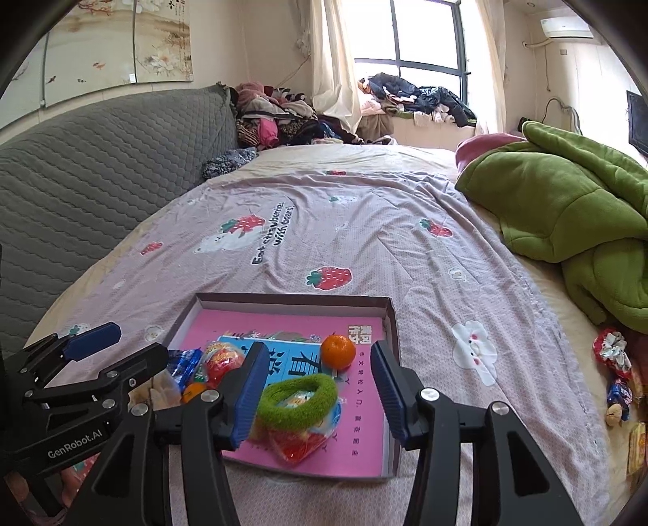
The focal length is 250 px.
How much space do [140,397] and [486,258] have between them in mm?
568

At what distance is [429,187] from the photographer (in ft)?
2.093

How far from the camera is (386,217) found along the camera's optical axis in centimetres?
53.3

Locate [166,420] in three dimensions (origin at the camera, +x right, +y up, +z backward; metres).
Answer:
(-0.054, -0.048, -0.063)

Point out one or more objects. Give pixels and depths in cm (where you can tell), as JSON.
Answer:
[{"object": "green ring", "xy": [300, 399]}, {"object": "orange", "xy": [338, 351], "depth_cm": 25.8}, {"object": "grey quilted headboard", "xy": [101, 170]}]

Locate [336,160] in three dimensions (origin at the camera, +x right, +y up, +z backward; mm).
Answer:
(68, 557, -1048)

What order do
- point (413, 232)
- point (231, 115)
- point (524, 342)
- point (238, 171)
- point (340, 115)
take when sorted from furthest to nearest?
1. point (340, 115)
2. point (231, 115)
3. point (238, 171)
4. point (413, 232)
5. point (524, 342)

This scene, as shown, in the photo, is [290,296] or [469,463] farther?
[290,296]

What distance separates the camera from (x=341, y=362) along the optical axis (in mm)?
257

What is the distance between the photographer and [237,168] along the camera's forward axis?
1.146 meters

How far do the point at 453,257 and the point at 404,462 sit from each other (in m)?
0.353

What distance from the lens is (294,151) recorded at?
51.70 inches

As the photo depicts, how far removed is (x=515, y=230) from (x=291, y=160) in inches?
40.79

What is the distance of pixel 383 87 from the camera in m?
2.075

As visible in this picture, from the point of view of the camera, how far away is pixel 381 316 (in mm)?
325

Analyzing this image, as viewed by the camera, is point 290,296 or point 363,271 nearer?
point 290,296

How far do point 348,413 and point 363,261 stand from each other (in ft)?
0.871

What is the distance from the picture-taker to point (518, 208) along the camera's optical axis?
0.439 meters
